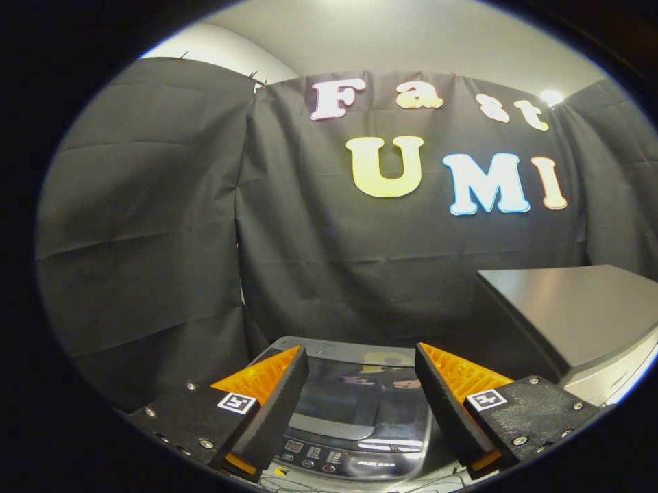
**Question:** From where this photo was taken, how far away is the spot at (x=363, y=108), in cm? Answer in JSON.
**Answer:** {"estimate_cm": 86.2}

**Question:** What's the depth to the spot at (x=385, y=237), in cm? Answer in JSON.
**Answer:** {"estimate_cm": 83.0}

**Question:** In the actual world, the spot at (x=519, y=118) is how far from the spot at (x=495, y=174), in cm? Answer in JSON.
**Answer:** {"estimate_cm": 47.6}

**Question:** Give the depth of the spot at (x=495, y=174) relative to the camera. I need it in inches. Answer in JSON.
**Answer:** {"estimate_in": 27.2}

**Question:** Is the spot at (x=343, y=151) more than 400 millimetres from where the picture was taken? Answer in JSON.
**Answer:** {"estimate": true}

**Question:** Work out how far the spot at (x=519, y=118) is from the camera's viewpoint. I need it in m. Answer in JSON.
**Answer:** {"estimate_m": 0.615}

